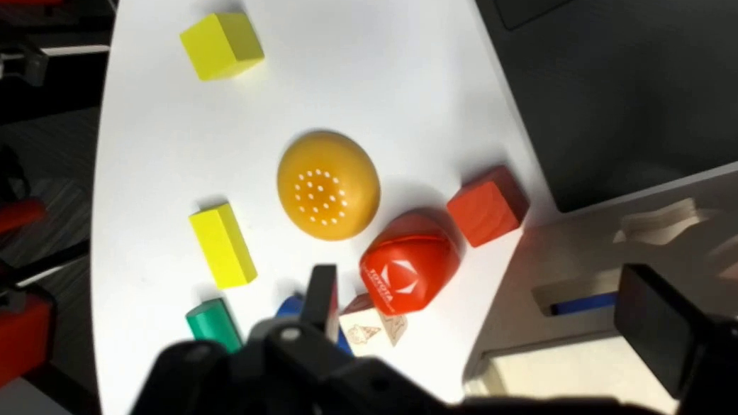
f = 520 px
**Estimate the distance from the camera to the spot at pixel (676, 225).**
Maybe 20.4 cm.

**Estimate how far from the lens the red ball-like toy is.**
26.8 cm from the camera.

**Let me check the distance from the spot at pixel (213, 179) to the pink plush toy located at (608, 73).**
There isn't a pink plush toy in this view.

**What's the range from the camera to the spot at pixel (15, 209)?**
Its depth is about 48.4 cm.

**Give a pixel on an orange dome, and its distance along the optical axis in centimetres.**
(329, 186), 30.3 cm

